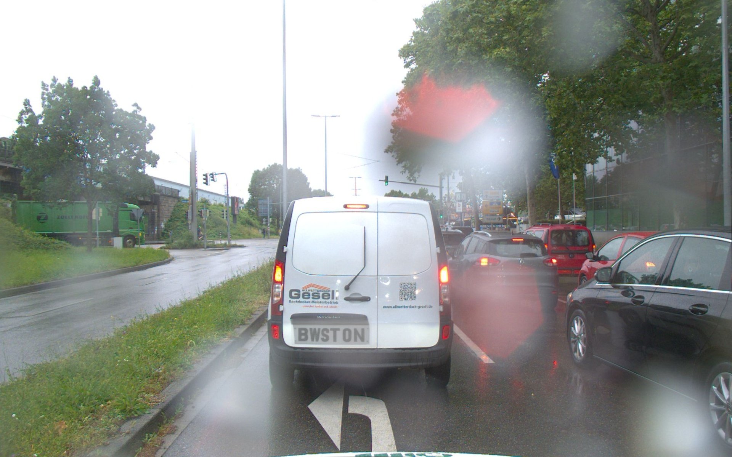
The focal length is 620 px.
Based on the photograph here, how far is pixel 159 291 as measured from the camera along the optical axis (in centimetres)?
1585

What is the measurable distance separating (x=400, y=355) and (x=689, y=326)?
7.62 ft

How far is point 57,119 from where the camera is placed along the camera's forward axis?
2973cm

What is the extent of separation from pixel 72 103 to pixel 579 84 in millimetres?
24839

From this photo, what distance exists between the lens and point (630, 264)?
6295mm

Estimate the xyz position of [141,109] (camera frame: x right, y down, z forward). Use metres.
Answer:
(-11.78, -5.61, 31.44)

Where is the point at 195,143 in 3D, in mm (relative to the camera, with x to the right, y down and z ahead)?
(-15018, -6649, 52379)

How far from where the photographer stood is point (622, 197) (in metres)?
43.2

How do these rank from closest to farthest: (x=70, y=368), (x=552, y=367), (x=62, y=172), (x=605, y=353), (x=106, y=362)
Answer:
(x=70, y=368), (x=106, y=362), (x=605, y=353), (x=552, y=367), (x=62, y=172)

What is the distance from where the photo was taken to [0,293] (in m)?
16.2

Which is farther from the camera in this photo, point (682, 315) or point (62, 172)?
point (62, 172)

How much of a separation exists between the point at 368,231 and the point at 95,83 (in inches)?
1154

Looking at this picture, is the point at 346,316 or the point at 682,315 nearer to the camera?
the point at 682,315

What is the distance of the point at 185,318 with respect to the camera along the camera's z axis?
8.70 meters

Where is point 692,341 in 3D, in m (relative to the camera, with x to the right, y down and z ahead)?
(2.42, 0.84, 4.65)

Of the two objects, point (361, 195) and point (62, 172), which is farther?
point (62, 172)

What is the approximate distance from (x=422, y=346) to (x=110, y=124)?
2973 cm

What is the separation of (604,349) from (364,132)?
3.39 m

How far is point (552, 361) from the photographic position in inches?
450

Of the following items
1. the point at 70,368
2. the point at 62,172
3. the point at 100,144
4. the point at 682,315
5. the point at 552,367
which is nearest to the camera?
the point at 682,315

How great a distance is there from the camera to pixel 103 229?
51.4 m

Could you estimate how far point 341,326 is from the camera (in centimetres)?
545

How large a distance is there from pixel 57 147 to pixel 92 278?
1302 cm
